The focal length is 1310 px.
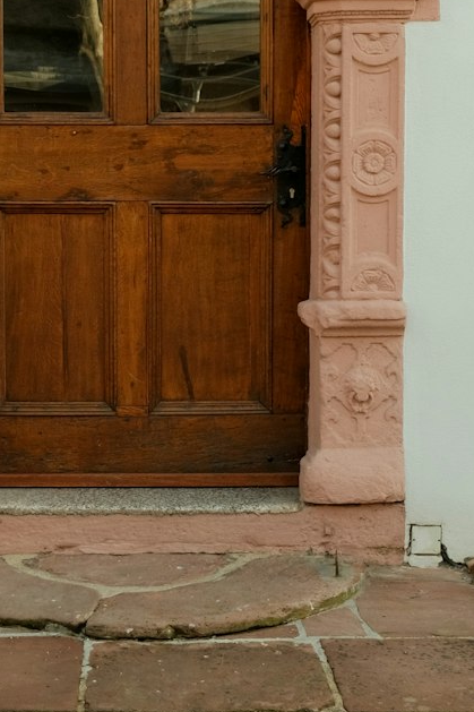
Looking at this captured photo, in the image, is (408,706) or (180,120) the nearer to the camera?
(408,706)

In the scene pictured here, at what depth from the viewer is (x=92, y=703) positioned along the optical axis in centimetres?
324

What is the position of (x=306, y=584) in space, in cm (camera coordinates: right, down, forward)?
(20, 66, 396)

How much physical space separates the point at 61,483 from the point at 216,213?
104 cm

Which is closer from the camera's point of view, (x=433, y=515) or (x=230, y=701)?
(x=230, y=701)

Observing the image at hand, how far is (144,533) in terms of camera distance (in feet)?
13.8

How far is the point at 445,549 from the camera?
430 cm

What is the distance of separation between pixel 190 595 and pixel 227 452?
713mm

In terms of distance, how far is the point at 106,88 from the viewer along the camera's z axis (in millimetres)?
4257

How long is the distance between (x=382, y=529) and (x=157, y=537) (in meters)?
0.71

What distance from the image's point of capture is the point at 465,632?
378 centimetres

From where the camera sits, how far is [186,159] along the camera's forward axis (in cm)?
429

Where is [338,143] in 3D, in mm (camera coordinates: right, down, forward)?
(318, -665, 4098)

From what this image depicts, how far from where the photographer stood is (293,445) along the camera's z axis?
14.6ft

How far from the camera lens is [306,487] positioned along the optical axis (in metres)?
4.22

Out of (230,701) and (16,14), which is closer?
(230,701)

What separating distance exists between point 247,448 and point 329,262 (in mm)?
722

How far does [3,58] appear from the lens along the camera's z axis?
4235mm

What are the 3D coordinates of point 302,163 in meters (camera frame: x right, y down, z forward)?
(0.22, -0.63, 4.31)

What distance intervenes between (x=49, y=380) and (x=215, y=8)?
136cm

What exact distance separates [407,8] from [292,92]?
483mm
